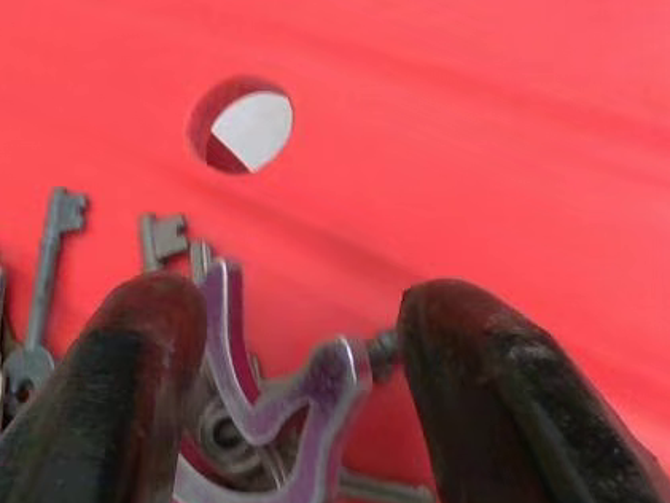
Estimate the camera's range to the spot at pixel [584, 261]. (in centimetres) Return JSON.
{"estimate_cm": 12.2}
What's the spatial distance between the spot at pixel [272, 452] and the spot at pixel [299, 112] in centimetres? Return JSON.
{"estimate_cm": 8.4}
farther from camera: the spot at pixel [299, 112] or the spot at pixel [272, 452]? Return JSON.
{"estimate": "spot at pixel [299, 112]"}
Please verify whether the lens is less than 22 centimetres from the spot at pixel [218, 147]. Return JSON.
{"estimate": true}
Between the spot at pixel [252, 252] and the spot at pixel [554, 363], what's closest to the camera? Return JSON.
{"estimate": "spot at pixel [554, 363]"}
Using depth, how far is the spot at pixel [218, 147] from the spot at pixel [554, 363] in centimetres? Return JSON.
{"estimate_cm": 12.4}
So how far away from us is the spot at pixel [556, 301] in this picture in centimetres? Return JSON.
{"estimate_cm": 12.1}
Distance of the spot at pixel [252, 252] relative to the spot at pixel [556, 301] in centimetres? Return JSON.
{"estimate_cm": 6.8}
